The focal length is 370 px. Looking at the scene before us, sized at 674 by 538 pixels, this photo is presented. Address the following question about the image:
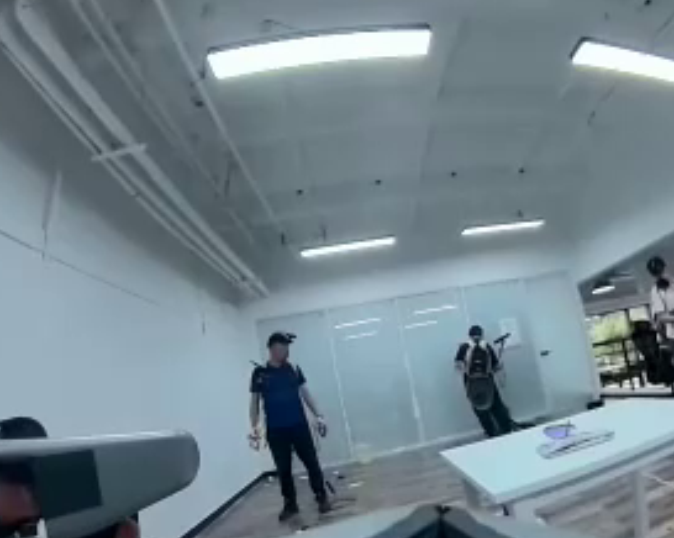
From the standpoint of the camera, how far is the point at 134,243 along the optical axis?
339.2 cm

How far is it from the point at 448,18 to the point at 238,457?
4945mm

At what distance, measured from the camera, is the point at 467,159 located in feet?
15.057

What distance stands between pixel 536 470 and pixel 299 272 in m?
5.350

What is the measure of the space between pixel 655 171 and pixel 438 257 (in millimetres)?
3378

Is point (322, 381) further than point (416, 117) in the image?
Yes

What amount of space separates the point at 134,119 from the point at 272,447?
9.967 feet

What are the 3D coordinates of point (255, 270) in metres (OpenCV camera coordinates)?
(-1.273, 0.007, 6.031)

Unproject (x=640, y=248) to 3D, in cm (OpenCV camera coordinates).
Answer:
(384.5, -42.1, 381.8)

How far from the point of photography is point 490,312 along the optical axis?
17.903ft

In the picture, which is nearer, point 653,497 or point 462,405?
point 653,497

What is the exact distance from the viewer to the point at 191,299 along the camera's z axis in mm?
4299

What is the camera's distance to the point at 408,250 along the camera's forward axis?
19.358 feet

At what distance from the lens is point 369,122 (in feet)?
12.267

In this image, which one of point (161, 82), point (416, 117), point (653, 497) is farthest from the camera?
point (416, 117)

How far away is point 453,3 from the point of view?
2471mm

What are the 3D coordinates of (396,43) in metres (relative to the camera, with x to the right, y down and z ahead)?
(0.260, -1.225, 1.909)

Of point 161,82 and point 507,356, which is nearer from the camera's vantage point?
point 161,82

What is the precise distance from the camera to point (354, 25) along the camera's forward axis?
269.3 centimetres

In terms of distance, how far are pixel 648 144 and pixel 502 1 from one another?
2.781 meters

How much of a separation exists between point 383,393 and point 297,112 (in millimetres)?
3845

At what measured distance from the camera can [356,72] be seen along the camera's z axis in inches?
125.97

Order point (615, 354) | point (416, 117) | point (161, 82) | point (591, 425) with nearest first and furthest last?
point (591, 425)
point (161, 82)
point (416, 117)
point (615, 354)
